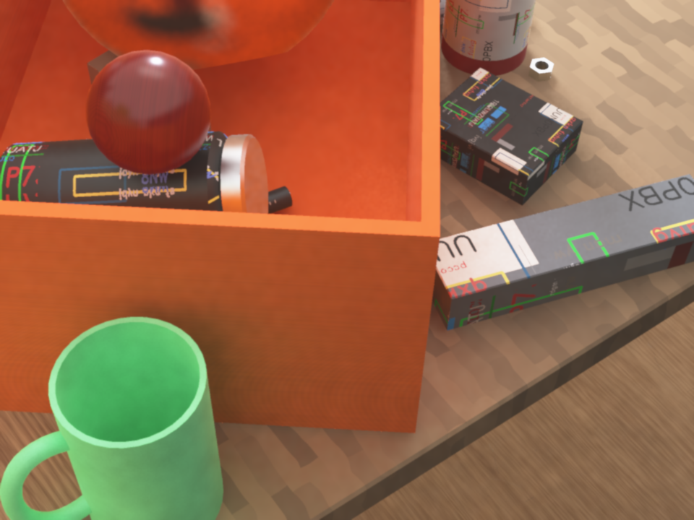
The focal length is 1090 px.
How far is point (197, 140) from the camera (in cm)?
58.3
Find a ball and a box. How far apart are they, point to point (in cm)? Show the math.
Ball: pixel (147, 112), depth ≈ 56.0 cm
Box: pixel (504, 135), depth ≈ 73.5 cm
Difference across the image ≈ 20.8 cm
Depth difference = 73.5 − 56.0 = 17.5 cm
Distance = √(difference across the image² + depth difference²) = √(20.8² + 17.5²) = 27.2 cm
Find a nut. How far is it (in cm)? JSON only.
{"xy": [543, 71], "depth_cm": 81.1}
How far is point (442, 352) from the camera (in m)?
0.657
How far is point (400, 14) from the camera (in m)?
0.858
